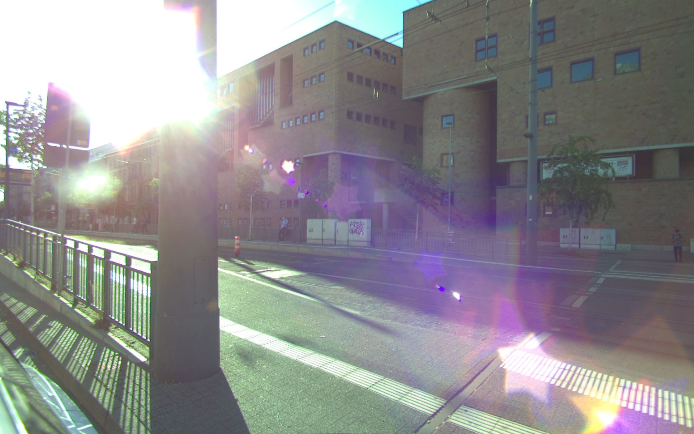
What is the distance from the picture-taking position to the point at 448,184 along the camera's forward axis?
31227 millimetres

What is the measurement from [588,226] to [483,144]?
34.4 ft

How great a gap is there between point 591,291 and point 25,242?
12.6m

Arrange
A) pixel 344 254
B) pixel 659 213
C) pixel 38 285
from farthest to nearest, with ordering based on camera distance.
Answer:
pixel 659 213, pixel 344 254, pixel 38 285

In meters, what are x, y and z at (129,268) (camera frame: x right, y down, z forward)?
(-5.18, 1.25, 8.82)

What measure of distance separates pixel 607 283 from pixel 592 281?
1.74 ft

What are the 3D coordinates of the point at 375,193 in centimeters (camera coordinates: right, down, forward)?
(360, -228, 3847)

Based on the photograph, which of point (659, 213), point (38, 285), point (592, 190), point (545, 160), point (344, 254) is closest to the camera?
point (38, 285)

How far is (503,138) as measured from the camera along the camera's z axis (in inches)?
1126

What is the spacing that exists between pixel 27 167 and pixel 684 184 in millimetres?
34284

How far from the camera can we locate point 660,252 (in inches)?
897

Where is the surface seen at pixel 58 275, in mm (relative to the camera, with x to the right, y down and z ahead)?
(-4549, 936, 5802)

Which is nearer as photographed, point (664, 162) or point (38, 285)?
point (38, 285)

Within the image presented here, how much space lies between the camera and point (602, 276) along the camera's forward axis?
10260 millimetres

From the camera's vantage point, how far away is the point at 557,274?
10.9m

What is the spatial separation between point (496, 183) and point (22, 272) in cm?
3554

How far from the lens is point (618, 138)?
2417cm

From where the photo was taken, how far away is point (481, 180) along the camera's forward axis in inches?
1229

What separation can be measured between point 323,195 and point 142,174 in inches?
1960

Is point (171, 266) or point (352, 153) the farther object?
point (352, 153)

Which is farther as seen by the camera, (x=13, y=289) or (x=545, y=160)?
(x=545, y=160)

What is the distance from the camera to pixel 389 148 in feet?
132

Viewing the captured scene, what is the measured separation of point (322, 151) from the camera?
36705 mm
